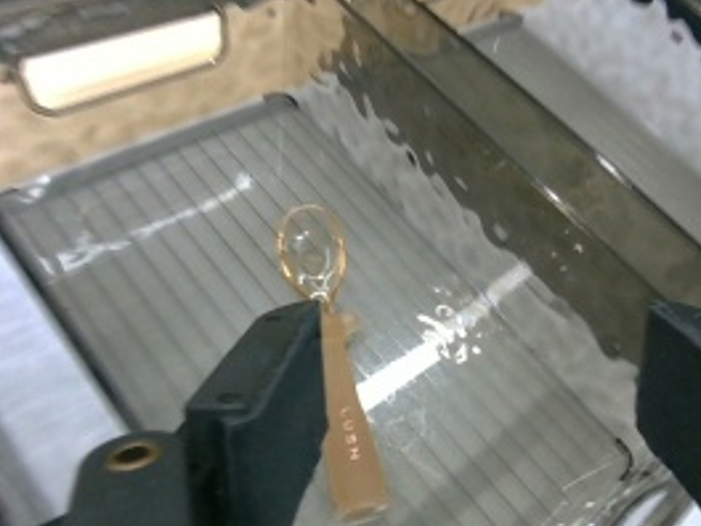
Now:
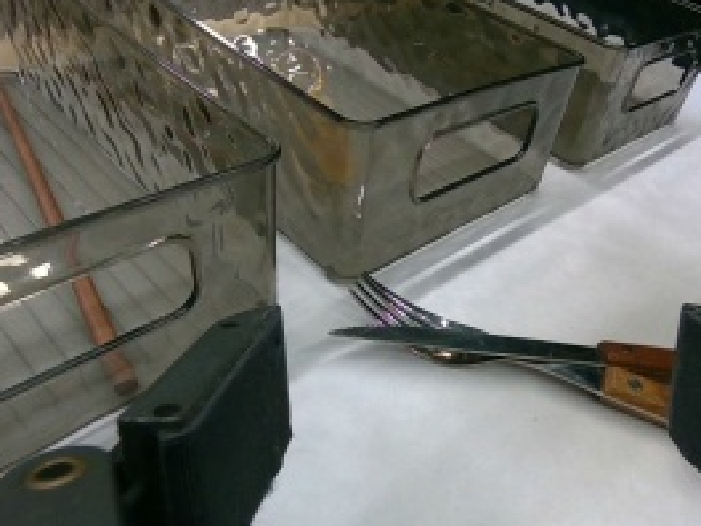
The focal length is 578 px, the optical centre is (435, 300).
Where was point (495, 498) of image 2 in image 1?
out of view
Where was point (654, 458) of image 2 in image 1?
out of view
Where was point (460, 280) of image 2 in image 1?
out of view
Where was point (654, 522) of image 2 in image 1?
out of view
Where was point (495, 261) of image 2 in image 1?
out of view
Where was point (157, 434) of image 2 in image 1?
on the gripper
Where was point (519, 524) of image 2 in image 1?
out of view
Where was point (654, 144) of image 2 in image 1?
out of view
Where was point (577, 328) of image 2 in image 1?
out of view
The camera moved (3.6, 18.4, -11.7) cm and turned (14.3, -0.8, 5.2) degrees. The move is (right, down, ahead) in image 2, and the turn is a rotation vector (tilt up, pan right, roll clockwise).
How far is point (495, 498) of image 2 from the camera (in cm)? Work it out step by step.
Match in image 1: out of view, so can't triangulate
Depth ≈ 18.9 cm
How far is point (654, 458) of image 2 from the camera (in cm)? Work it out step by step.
Match in image 1: out of view, so can't triangulate
Depth ≈ 21.0 cm
